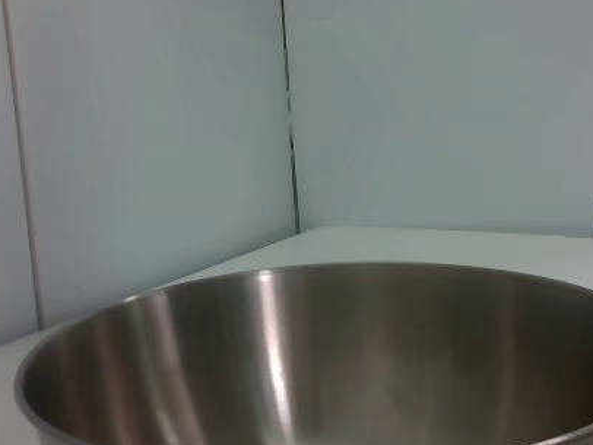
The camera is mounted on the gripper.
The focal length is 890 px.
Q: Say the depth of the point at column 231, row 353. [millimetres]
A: 389 mm
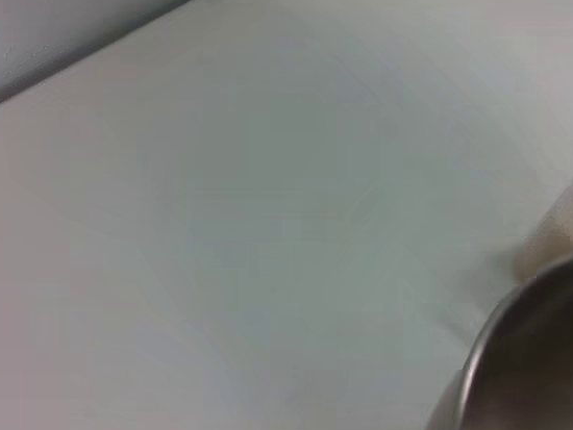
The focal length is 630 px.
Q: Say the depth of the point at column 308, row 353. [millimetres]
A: 298 mm
